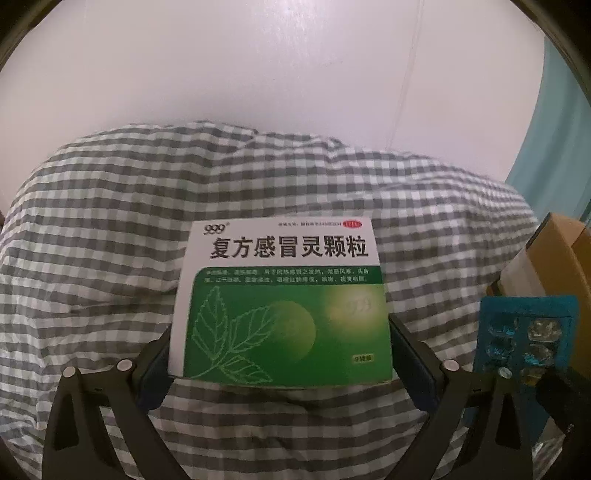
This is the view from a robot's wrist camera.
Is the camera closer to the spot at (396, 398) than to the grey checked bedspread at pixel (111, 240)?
Yes.
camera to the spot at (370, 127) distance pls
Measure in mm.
237 millimetres.
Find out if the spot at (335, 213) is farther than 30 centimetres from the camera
No.
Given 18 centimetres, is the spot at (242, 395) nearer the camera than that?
Yes.
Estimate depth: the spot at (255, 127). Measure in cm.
22.9 centimetres.
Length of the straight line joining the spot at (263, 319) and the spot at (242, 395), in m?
0.082 metres.
